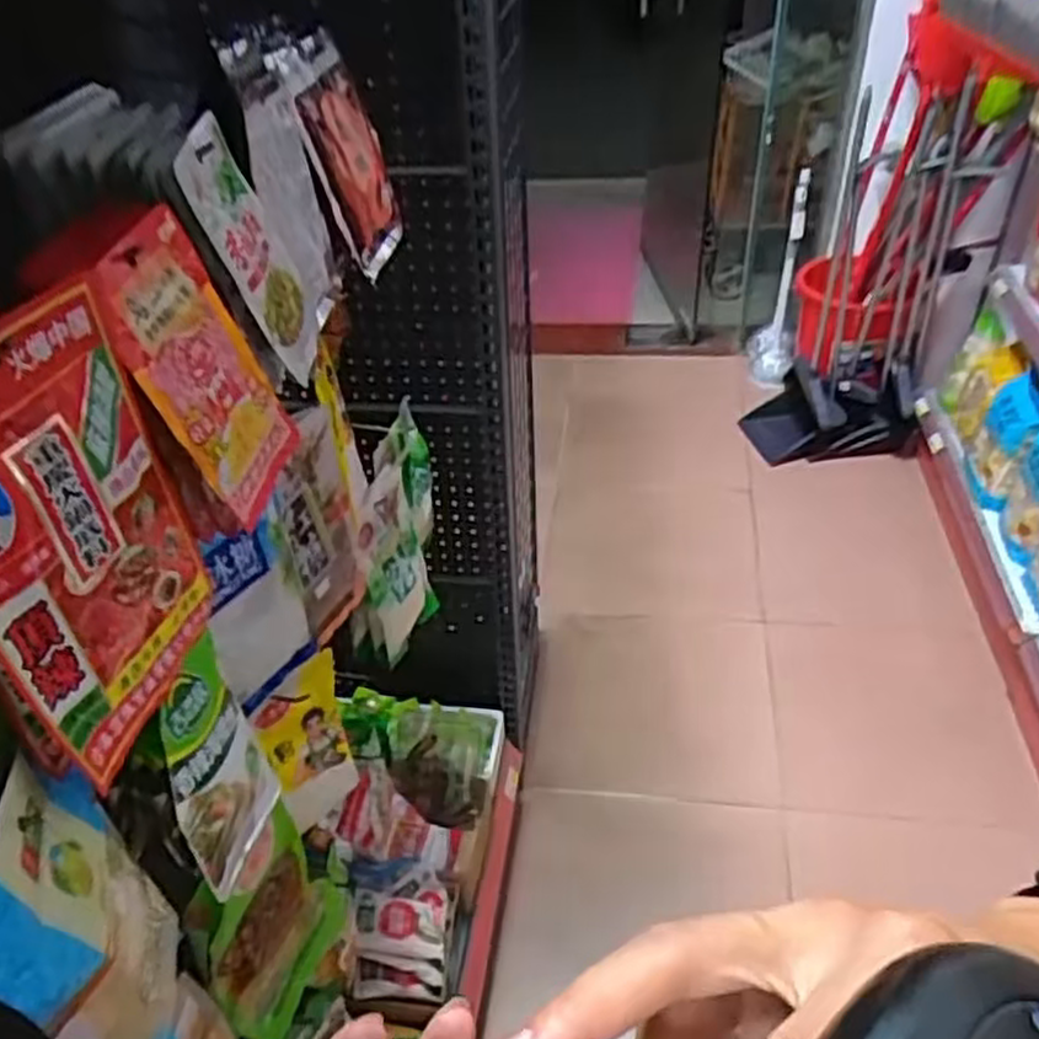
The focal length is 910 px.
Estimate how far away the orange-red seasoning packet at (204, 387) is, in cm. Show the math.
Edges: (121, 235), (271, 497)
True size: about 17.7 cm
Size in the image = sqrt((271 - 121)^2 + (497 - 235)^2) = 302 px
Distance from the camera = focal length * true size / size in the image = 910 * 17.7 / 302 = 53.3 cm
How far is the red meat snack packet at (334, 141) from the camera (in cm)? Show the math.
Edges: (280, 35), (384, 269)
True size: about 21.3 cm
Size in the image = sqrt((384 - 280)^2 + (269 - 35)^2) = 256 px
Distance from the camera = focal length * true size / size in the image = 910 * 21.3 / 256 = 75.7 cm
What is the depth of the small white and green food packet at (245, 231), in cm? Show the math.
Edges: (186, 134), (313, 367)
True size: about 17.4 cm
Size in the image = sqrt((313 - 186)^2 + (367 - 134)^2) = 265 px
Distance from the camera = focal length * true size / size in the image = 910 * 17.4 / 265 = 59.8 cm
